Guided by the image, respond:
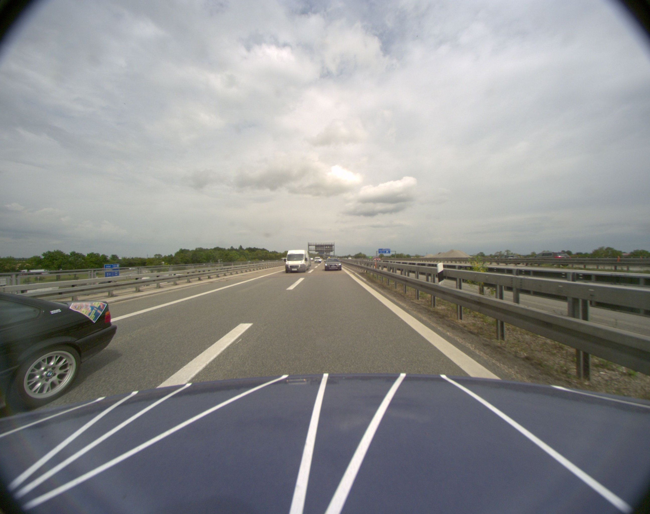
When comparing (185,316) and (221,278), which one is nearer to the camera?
(185,316)

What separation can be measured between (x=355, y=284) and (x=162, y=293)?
9760 millimetres

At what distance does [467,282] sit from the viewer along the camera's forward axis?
4.69 metres

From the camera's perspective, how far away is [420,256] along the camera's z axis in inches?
2051

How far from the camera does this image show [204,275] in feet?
53.2

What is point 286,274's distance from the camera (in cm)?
2258

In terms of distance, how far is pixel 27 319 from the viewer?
2.90 metres

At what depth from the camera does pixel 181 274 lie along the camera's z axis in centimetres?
1396

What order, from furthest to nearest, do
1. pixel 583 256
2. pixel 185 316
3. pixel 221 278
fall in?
pixel 583 256 > pixel 221 278 > pixel 185 316

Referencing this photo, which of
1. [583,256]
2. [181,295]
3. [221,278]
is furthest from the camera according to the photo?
[583,256]

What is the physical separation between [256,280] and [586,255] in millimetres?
31763

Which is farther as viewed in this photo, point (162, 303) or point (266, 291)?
point (266, 291)

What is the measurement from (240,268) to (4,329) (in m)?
20.8

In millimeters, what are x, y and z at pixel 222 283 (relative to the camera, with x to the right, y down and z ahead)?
(-7076, 1634, 15621)

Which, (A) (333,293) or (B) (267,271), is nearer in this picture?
(A) (333,293)

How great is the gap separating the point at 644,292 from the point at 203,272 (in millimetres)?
20961

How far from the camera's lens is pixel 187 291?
40.2 feet

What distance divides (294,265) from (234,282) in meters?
7.64

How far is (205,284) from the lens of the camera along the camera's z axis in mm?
15278

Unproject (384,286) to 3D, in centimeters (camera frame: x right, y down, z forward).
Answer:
(288, 135, 1128)

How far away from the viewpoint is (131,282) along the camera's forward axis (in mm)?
11734

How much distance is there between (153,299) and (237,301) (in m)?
4.15

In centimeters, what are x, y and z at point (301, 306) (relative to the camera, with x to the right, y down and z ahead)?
(-84, 160, 777)
